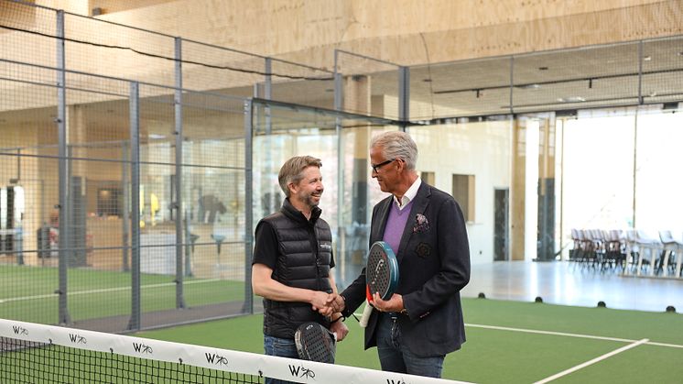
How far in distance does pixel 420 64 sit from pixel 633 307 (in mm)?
5777

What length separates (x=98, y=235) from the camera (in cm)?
2172

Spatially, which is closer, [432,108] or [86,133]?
[432,108]

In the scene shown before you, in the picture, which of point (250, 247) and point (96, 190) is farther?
point (96, 190)

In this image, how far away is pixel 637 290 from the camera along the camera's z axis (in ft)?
46.2

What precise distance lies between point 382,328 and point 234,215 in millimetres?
11680

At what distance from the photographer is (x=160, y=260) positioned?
1828 centimetres

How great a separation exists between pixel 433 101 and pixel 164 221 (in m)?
5.82

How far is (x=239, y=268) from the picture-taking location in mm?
14859

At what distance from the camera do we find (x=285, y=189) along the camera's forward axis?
4.35 m

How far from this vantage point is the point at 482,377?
27.1 ft

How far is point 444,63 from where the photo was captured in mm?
15609

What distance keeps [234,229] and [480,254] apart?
462 cm

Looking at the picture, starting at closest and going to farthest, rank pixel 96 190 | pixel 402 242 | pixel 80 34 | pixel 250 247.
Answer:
pixel 402 242, pixel 250 247, pixel 80 34, pixel 96 190

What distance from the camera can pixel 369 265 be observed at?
3.70m

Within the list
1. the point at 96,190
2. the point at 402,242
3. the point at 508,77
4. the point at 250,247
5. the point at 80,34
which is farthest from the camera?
the point at 96,190

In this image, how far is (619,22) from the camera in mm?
13961

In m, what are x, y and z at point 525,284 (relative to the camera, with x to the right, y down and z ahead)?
(3.30, 1.66, 15.27)

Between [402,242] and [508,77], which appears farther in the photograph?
[508,77]

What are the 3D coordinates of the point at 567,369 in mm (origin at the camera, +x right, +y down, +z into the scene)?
(2283, 1797, 8594)

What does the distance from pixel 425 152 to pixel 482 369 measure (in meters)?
8.04

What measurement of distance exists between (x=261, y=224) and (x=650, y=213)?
1147 cm

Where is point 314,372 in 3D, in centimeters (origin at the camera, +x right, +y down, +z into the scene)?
(-11, 73, 342)
